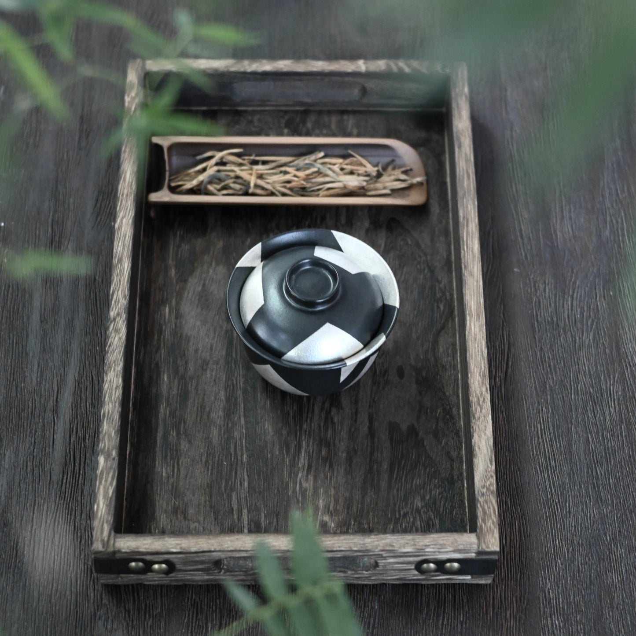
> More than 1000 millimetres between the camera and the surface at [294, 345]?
No.
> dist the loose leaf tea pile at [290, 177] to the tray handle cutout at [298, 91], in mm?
70 millimetres.
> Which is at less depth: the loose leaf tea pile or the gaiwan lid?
The gaiwan lid.
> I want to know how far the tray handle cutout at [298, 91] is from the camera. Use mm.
760 millimetres.
